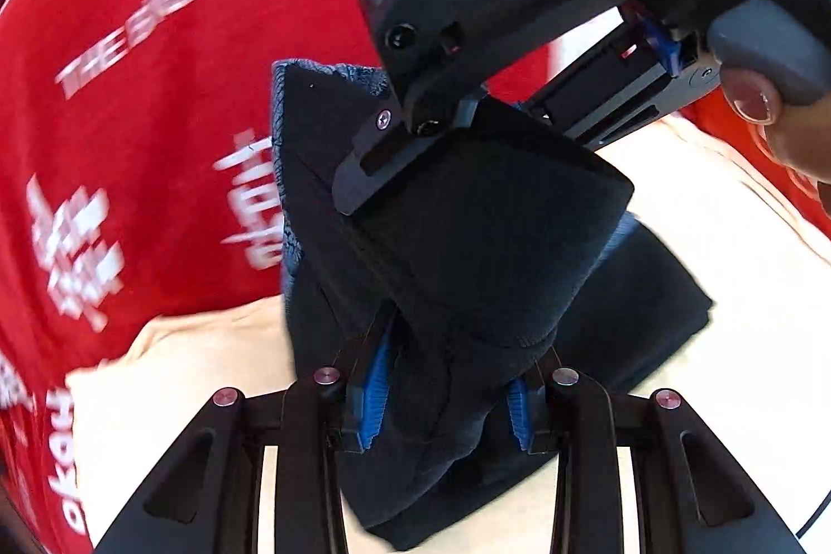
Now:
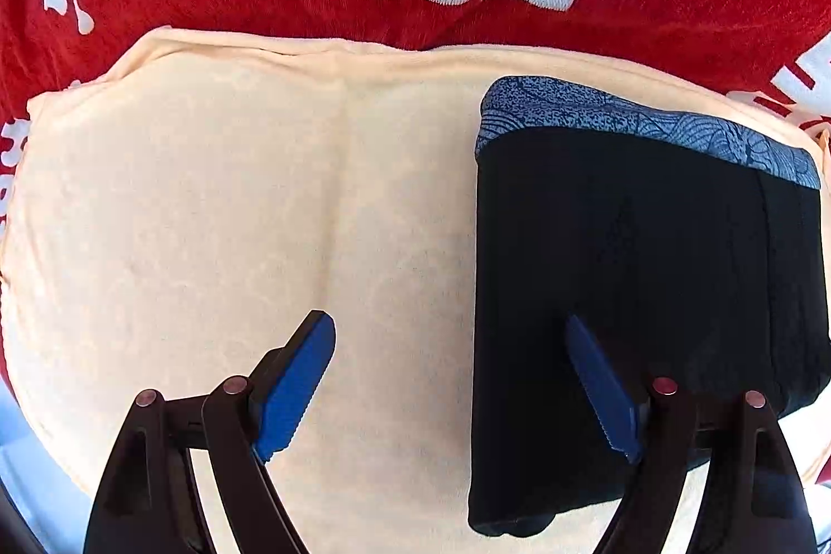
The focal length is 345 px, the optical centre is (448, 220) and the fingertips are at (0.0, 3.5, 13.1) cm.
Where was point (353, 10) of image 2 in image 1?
[256, 281]
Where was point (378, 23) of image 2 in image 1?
[272, 284]
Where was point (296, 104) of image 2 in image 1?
[253, 347]
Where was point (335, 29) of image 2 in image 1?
[254, 295]
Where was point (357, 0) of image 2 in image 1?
[254, 275]
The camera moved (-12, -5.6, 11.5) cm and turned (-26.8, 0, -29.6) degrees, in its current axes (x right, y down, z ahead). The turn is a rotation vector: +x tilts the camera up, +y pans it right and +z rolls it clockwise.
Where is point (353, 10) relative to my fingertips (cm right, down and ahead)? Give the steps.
Same point in image 1: (256, 281)
Lens distortion: too large to triangulate
Estimated depth ≈ 19.8 cm
Right of the camera ≈ -6.5 cm
Down from the camera ≈ -14.3 cm
From the fingertips = (right, down, depth) - fingertips = (-6.5, -14.3, 19.8) - (0.0, 3.5, 13.1) = (-6.5, -17.8, 6.7) cm
Between the fingers? no
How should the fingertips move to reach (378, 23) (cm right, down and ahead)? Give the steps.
Same point in image 1: (272, 284)
Lens distortion: too large to triangulate
Estimated depth ≈ 20.7 cm
Right of the camera ≈ -4.8 cm
Down from the camera ≈ -13.7 cm
From the fingertips = (right, down, depth) - fingertips = (-4.8, -13.7, 20.7) - (0.0, 3.5, 13.1) = (-4.8, -17.2, 7.6) cm
Between the fingers? no
